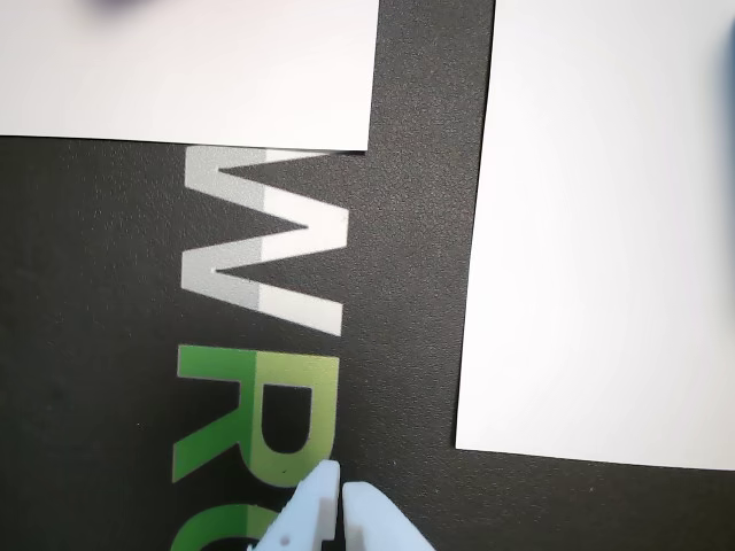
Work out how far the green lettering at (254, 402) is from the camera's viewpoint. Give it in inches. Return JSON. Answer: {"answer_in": 4.6}
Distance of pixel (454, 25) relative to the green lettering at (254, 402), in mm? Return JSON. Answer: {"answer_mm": 117}
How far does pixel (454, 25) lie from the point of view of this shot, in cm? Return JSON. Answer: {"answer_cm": 10.7}
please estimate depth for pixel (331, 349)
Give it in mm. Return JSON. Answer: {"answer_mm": 114}
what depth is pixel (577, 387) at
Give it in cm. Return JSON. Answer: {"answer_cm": 11.2}
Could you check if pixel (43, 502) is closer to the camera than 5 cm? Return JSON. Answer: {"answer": false}
